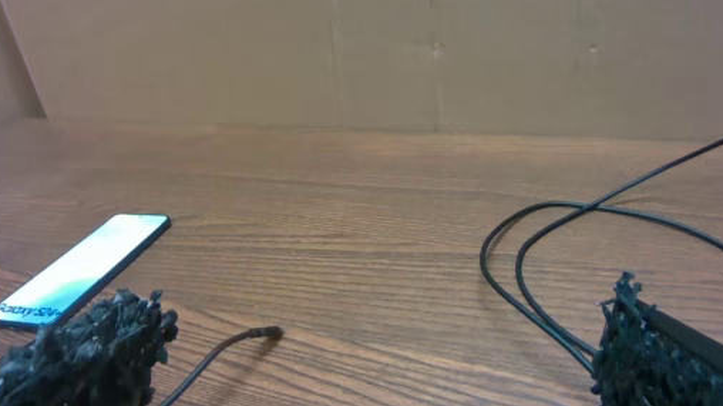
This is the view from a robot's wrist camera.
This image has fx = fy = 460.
Query: Left or right: where is the phone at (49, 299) relative to the jaws?
Result: left
Query: What is the depth gap between the gripper fingertips and the phone, along the approach direction only (cm)? Leave out the unit.
Result: 23.4
